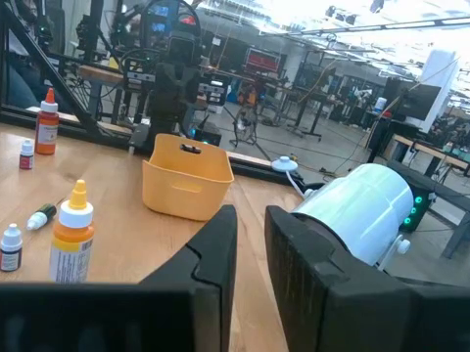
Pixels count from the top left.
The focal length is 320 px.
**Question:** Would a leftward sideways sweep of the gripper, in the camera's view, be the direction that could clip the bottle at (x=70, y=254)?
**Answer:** Yes.

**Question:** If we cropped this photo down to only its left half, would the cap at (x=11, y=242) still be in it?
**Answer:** Yes.

